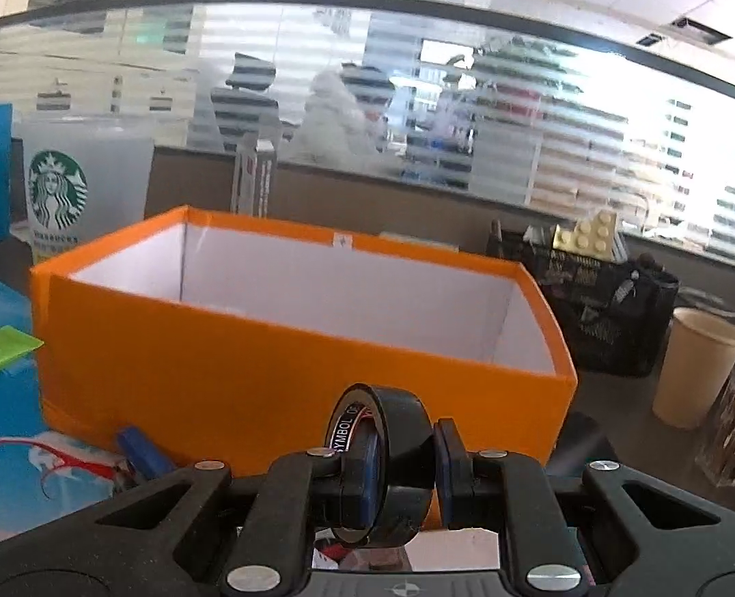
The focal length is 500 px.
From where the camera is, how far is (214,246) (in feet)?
1.368

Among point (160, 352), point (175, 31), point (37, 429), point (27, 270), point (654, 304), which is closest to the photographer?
point (160, 352)

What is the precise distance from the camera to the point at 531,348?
30.8 centimetres

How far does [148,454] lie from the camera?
22.1 cm

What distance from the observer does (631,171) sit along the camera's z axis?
20.49 inches

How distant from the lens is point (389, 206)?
58.7 centimetres

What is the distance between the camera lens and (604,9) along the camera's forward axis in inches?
158.07

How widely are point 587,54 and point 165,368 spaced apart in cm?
53.2

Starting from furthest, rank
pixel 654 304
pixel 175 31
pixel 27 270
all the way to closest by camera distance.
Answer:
pixel 175 31 > pixel 27 270 > pixel 654 304

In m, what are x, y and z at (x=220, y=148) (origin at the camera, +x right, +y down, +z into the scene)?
(-0.190, -0.193, 0.620)

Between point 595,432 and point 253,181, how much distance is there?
1.385ft

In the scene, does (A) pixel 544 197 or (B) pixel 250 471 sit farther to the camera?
(A) pixel 544 197

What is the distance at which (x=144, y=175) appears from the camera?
1.472ft

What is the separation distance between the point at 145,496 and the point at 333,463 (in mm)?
40

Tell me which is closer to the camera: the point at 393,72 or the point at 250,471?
the point at 250,471

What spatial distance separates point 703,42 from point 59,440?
18.476ft

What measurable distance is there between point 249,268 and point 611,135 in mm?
419

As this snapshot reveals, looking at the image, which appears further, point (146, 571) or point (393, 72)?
point (393, 72)

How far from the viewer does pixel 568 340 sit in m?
0.486

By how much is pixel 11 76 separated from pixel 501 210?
830 mm

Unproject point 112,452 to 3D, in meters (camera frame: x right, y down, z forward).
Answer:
(-0.150, 0.088, 0.261)

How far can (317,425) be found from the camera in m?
0.227

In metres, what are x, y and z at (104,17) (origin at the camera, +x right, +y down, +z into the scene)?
(-0.394, -0.413, 0.595)
